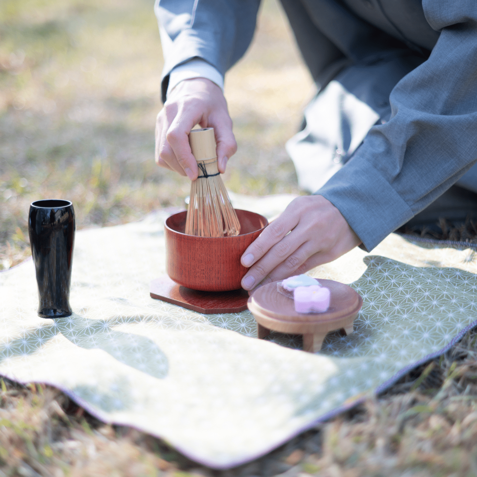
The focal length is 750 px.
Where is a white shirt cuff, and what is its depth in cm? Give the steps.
Position in the image: (194, 72)
Opposite edges: (170, 74), (219, 72)
Span in the image = √((219 - 170)² + (74 - 72)²) = 49 px
Physical span ≈ 6.1 cm
Distance = focal length × physical span / span in the image = 750 × 6.1 / 49 = 93.4 cm
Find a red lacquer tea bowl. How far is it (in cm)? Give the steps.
Position in the image: (209, 253)
Opposite edges: (167, 264), (267, 224)
Span in the image = √((267 - 167)² + (264 - 224)²) = 108 px
Physical span ≈ 11.2 cm
Distance = focal length × physical span / span in the image = 750 × 11.2 / 108 = 77.8 cm
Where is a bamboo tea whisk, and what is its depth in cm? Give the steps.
Position in the image: (209, 192)
Opposite edges: (200, 129), (214, 236)
Span in the image = √((214 - 200)² + (236 - 129)²) = 108 px
Physical span ≈ 11.5 cm
Distance = focal length × physical span / span in the image = 750 × 11.5 / 108 = 79.9 cm
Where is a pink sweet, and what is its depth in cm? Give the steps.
Position in the image: (311, 299)
Opposite edges: (293, 300), (329, 298)
Span in the image = √((329 - 293)² + (300 - 298)²) = 36 px
Physical span ≈ 3.2 cm
Distance = focal length × physical span / span in the image = 750 × 3.2 / 36 = 66.7 cm
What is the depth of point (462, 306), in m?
0.751
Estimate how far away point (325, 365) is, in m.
0.650
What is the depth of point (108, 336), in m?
0.738
